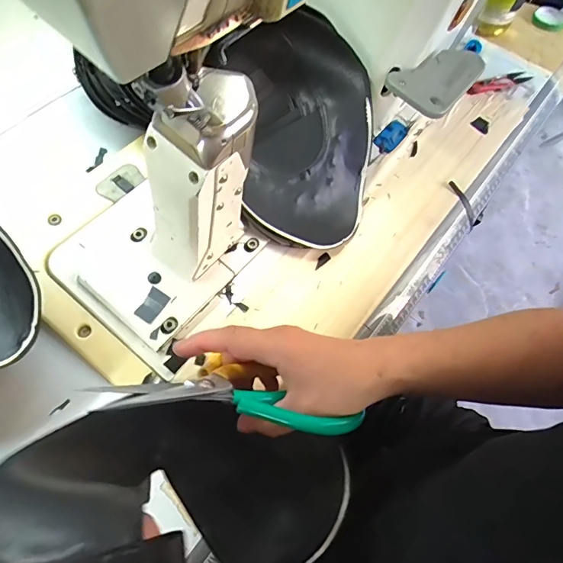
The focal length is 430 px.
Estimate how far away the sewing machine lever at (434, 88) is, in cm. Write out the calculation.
Edges: (474, 52), (418, 111)
Actual span ≈ 8.9 cm
Span in pixels = √((474 - 418)² + (111 - 52)²) = 81 px
Distance = focal length · actual span / span in pixels = 430 · 8.9 / 81 = 47.2 cm
